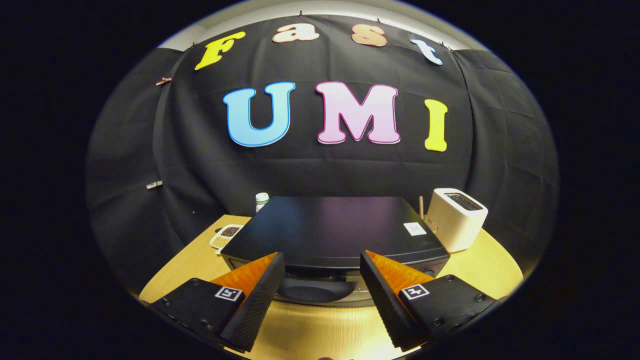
The spot at pixel (385, 163) and the oven located at (330, 230) are fifty-four centimetres apart.
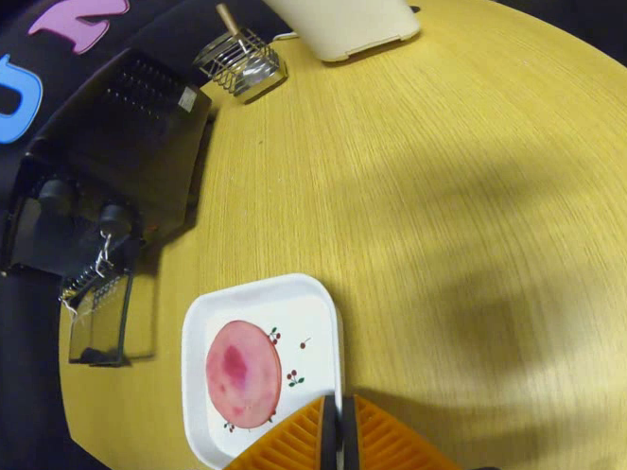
The plate located at (260, 301) and the toaster oven located at (128, 140) are twenty-two centimetres apart.
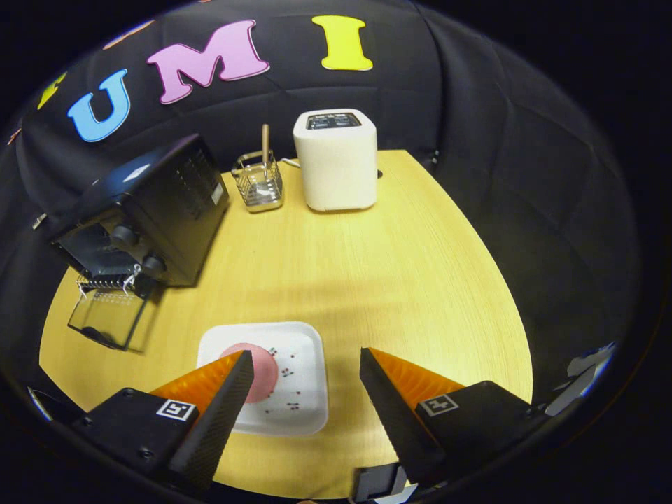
The white toaster located at (336, 159) and the spot at pixel (123, 243) are thirty-two centimetres apart.
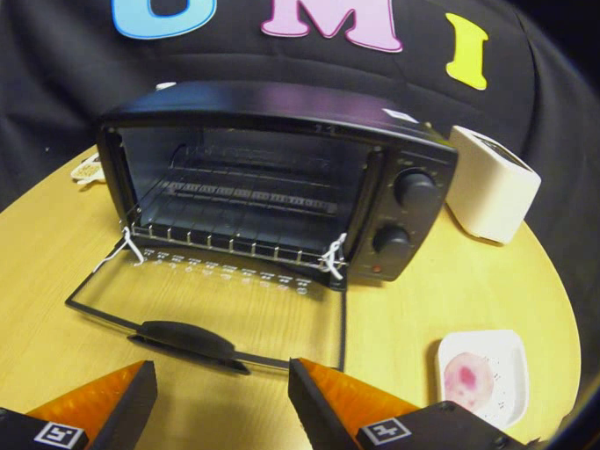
The spot at pixel (320, 97) and the oven door located at (219, 309) are twenty-seven centimetres apart.
